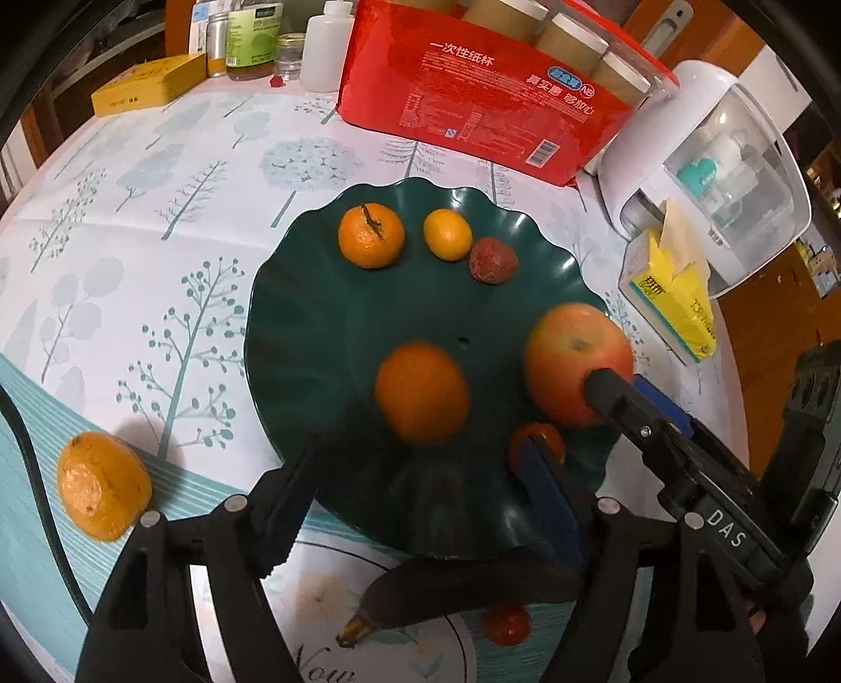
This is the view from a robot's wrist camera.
### gripper aperture needed for the big orange @ (421, 392) (millimetres)? Number only.
41

### How much distance lies between the tangerine @ (370, 235) and the dark green scalloped plate @ (315, 314), point to point (millimetres)? Number only.
53

### Does a 10 mm opening suffice to grasp the small orange fruit @ (447, 234) across its width?
No.

### As seen in the photo, which lies farther from the camera: the dark banana @ (463, 588) or the small orange fruit @ (447, 234)?
small orange fruit

### Need the farther of the red cup pack @ (484, 100) and the dark green scalloped plate @ (315, 314) from the camera.
red cup pack

### Kindly provide the distance between the dark banana @ (463, 588) and the big orange @ (421, 392). I need it in millimetres. Number only.
94

